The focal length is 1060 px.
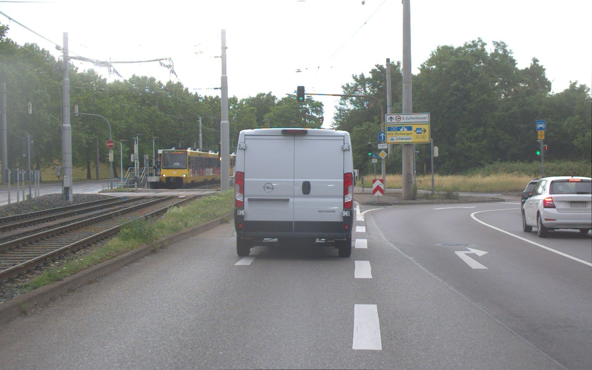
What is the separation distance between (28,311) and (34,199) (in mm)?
35313

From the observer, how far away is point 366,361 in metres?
8.50

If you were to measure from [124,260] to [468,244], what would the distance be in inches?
348

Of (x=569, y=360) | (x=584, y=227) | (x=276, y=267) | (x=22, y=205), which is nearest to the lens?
(x=569, y=360)

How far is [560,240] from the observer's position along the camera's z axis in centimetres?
2446

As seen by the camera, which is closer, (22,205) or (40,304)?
(40,304)

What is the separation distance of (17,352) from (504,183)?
65361 millimetres

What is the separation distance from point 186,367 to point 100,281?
6.18 meters

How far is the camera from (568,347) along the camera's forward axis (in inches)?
369

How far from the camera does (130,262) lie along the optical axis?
53.8 feet

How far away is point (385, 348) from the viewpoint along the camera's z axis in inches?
361

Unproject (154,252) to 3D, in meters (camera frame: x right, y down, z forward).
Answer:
(-2.43, 1.24, 18.41)

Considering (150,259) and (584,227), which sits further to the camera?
(584,227)

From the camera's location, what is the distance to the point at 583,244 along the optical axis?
23.4 m

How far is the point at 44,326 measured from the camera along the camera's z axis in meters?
10.2

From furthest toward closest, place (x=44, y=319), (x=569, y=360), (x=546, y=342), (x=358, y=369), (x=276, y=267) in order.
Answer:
(x=276, y=267)
(x=44, y=319)
(x=546, y=342)
(x=569, y=360)
(x=358, y=369)

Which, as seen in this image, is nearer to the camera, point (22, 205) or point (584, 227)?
point (584, 227)

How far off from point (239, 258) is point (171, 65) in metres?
33.4

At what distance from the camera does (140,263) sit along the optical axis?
56.6 feet

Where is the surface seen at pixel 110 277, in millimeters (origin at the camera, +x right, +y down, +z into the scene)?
(-2576, 1343, 14841)

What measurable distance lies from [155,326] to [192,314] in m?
0.82

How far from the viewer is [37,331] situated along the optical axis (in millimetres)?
9943

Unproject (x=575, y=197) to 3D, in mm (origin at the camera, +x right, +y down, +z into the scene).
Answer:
(6405, 376, 24036)
